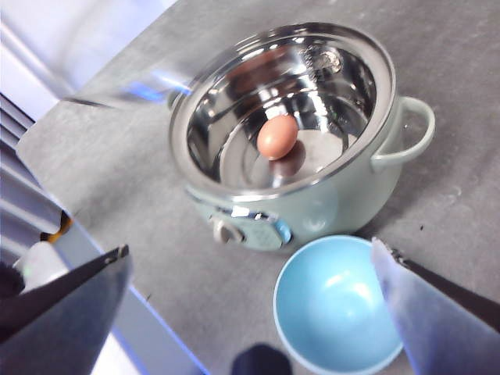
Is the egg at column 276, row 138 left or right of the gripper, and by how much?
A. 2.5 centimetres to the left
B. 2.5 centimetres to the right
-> B
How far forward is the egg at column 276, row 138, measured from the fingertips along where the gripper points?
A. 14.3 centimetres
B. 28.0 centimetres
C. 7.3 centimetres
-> B
